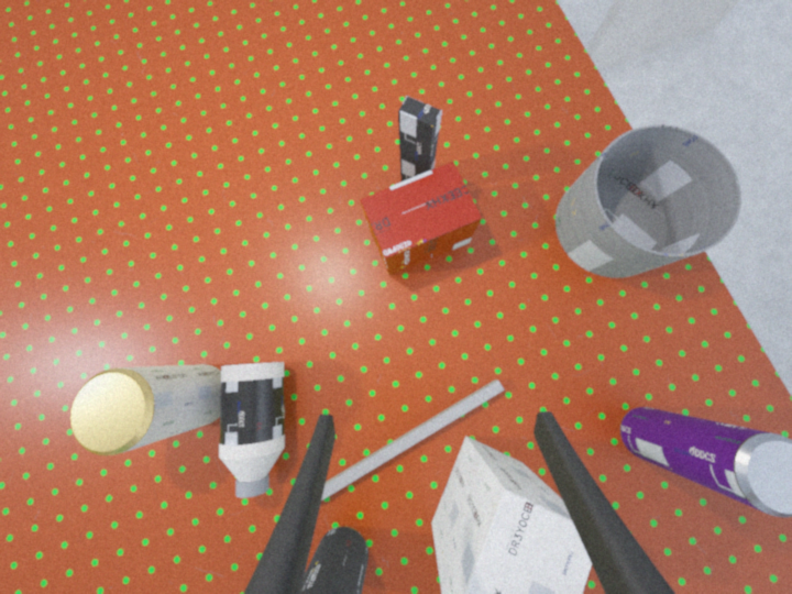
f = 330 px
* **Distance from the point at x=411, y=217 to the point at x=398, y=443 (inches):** 9
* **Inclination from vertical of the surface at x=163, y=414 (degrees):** 0
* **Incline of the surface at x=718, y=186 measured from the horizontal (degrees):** 90
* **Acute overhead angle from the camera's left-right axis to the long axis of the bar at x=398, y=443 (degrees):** 30
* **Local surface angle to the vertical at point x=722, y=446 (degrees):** 0
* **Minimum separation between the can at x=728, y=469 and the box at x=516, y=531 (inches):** 4
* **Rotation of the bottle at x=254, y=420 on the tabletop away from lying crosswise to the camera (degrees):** 86
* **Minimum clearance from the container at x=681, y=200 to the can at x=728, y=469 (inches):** 6
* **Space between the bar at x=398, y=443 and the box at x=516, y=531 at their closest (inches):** 1
